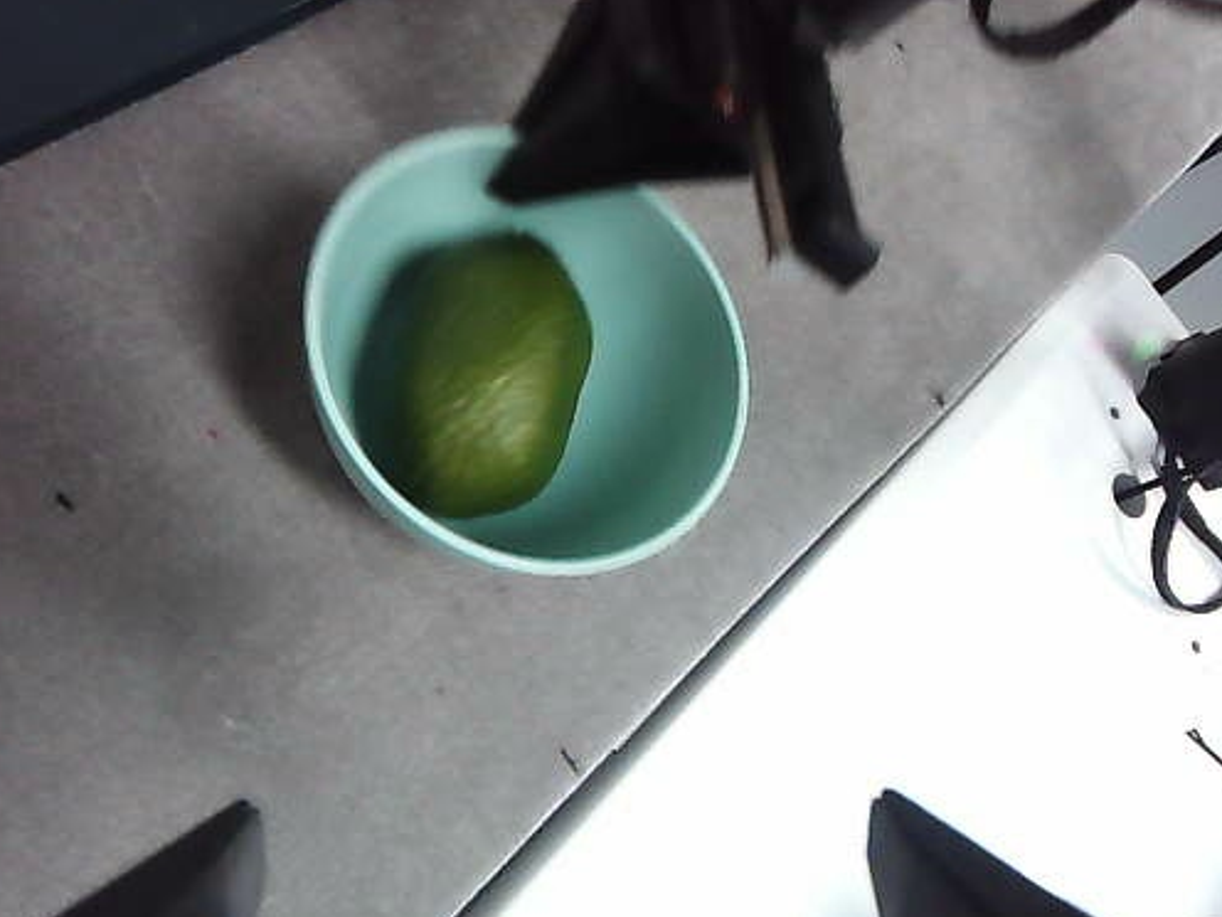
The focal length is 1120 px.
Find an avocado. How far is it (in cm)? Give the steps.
Position in the image: (481, 373)
Edges: (493, 235), (493, 511)
Size in the image = 511 - 235 = 276 px
True size ≈ 7.9 cm
Distance = focal length × true size / size in the image = 1120 × 7.9 / 276 = 32.1 cm
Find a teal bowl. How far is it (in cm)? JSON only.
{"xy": [688, 459], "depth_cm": 32.5}
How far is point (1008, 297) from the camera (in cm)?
47.6
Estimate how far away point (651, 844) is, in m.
0.34
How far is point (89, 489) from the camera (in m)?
0.30
